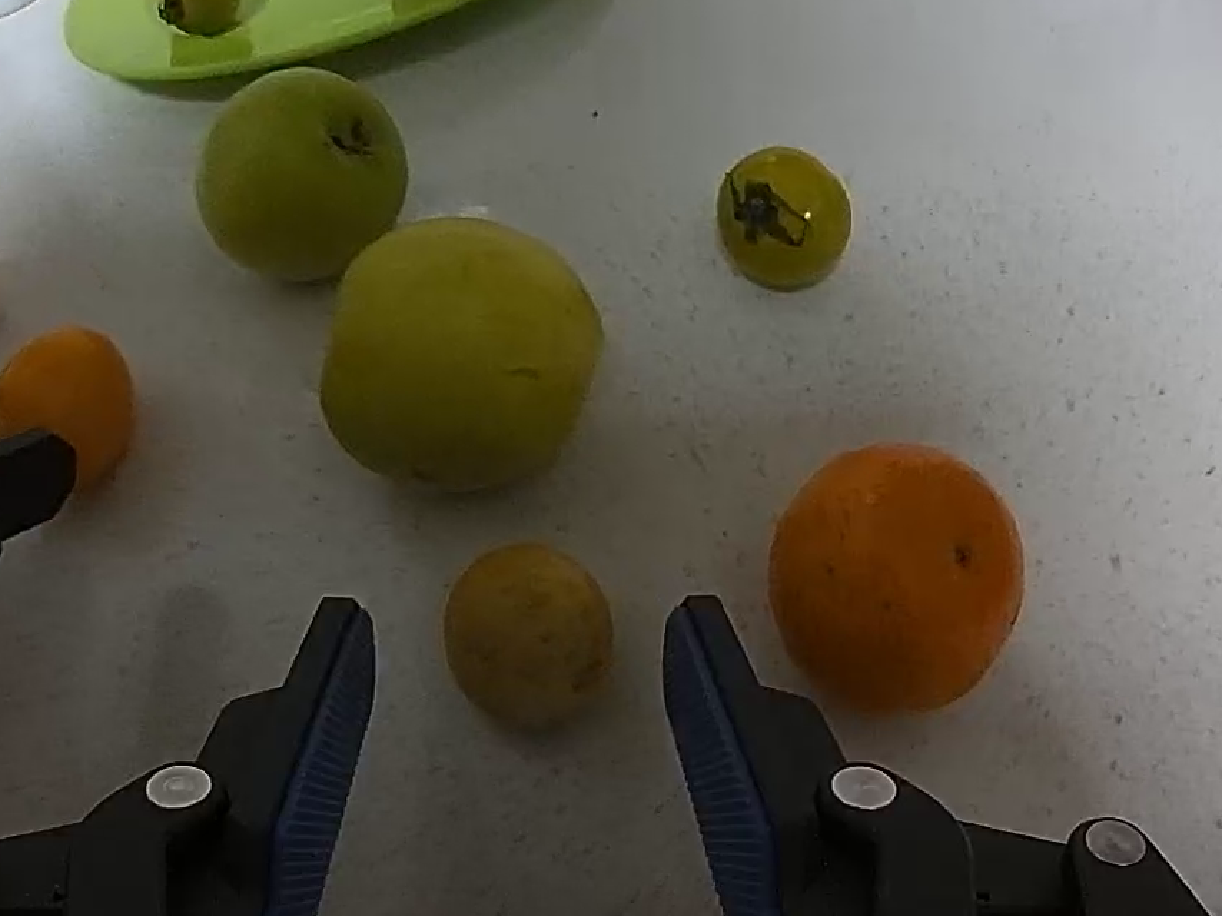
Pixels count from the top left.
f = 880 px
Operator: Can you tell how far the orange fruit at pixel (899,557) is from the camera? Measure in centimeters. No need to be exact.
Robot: Approximately 11 cm.
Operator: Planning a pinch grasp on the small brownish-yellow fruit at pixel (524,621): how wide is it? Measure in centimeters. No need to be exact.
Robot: Approximately 3 cm.
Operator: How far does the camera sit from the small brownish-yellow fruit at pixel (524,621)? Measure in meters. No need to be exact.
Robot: Approximately 0.13 m.
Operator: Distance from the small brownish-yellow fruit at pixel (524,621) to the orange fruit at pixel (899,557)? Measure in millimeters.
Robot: Approximately 56 mm.
